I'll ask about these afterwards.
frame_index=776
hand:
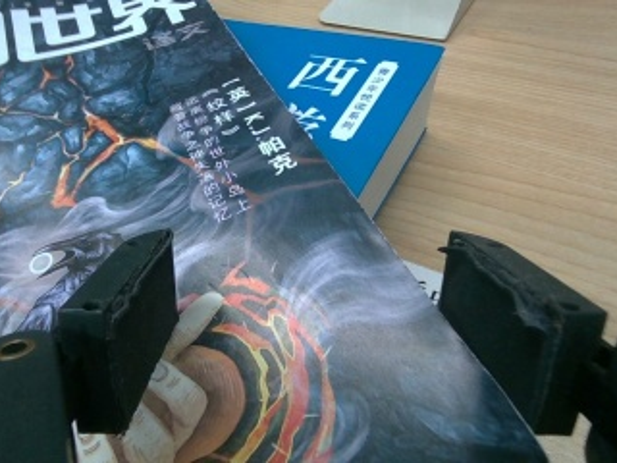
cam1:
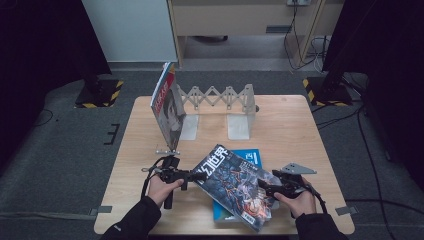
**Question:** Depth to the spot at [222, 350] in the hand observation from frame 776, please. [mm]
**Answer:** Close to 81mm.

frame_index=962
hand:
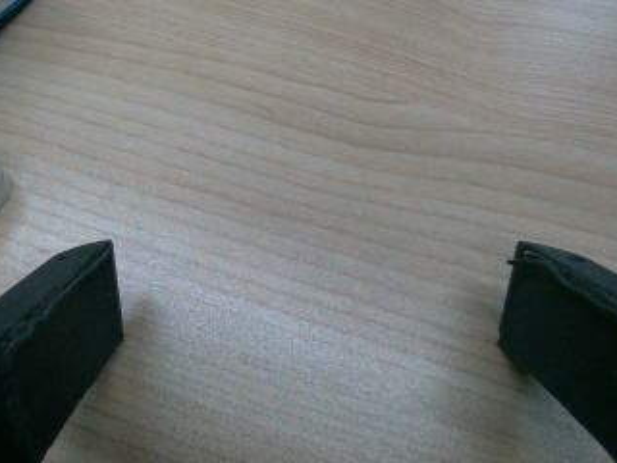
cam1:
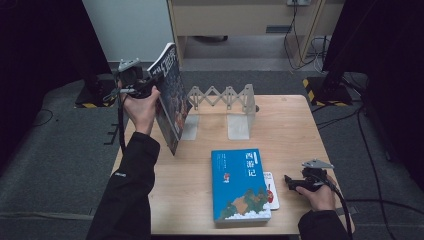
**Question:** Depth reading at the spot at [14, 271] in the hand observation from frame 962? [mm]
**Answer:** 99mm from the camera.

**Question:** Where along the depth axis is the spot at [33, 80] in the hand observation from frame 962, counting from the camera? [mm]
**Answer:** Approximately 128mm.

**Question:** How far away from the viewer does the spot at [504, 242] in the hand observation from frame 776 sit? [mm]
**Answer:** 161mm, roughly.

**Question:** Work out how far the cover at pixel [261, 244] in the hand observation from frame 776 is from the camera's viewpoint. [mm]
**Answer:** 95mm or so.

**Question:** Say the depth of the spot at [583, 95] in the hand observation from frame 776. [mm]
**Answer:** Roughly 199mm from the viewpoint.

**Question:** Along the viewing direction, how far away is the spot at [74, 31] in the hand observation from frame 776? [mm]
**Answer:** 181mm.

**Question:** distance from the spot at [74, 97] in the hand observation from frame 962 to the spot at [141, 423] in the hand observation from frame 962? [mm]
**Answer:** They're about 100mm apart.

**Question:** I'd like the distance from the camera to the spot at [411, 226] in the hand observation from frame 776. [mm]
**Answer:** It's 170mm away.

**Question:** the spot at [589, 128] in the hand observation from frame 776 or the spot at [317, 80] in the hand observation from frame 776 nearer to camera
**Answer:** The spot at [317, 80] in the hand observation from frame 776 is closer.

